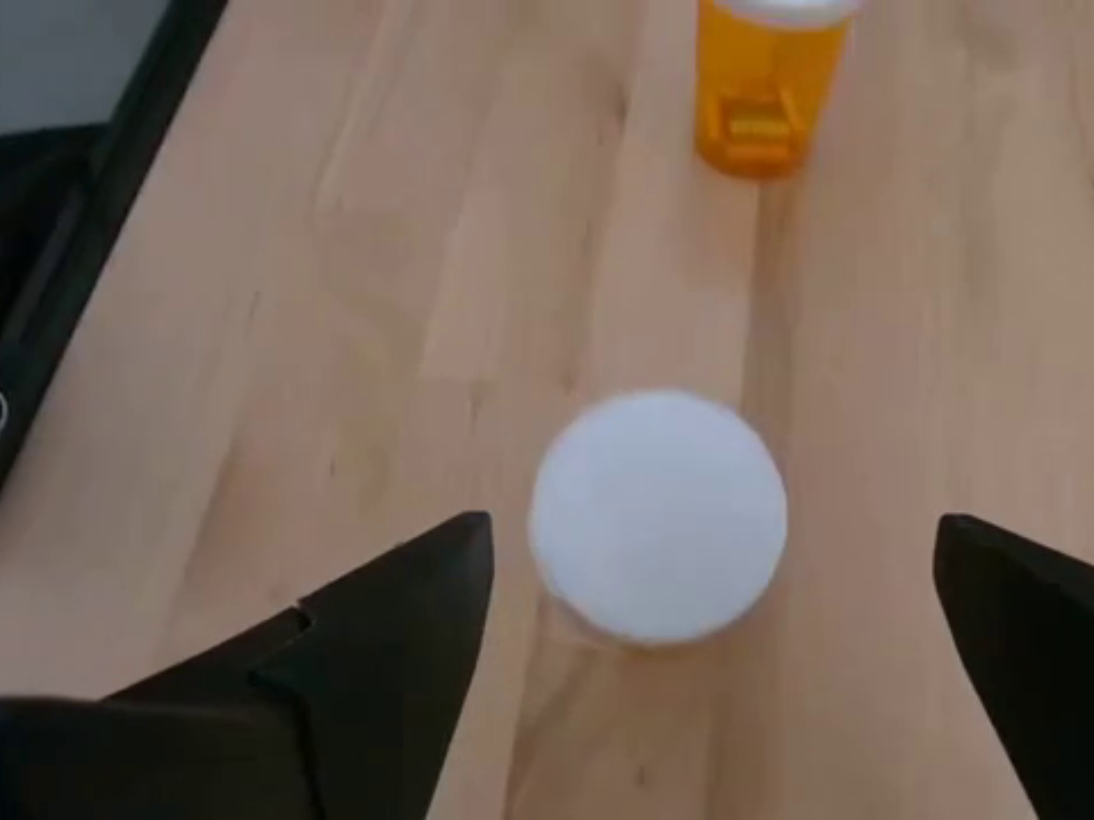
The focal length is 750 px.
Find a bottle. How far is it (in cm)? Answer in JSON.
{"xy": [773, 42], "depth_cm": 19.3}
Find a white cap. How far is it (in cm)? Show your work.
Location: (655, 525)
Endpoints: (529, 518), (785, 518)
Size in pixels = 785 - 529 = 256 px
True size ~ 4.2 cm
Distance from the camera = focal length * true size / size in pixels = 750 * 4.2 / 256 = 12.3 cm
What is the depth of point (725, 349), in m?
0.206
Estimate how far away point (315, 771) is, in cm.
6.2
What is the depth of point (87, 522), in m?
0.186
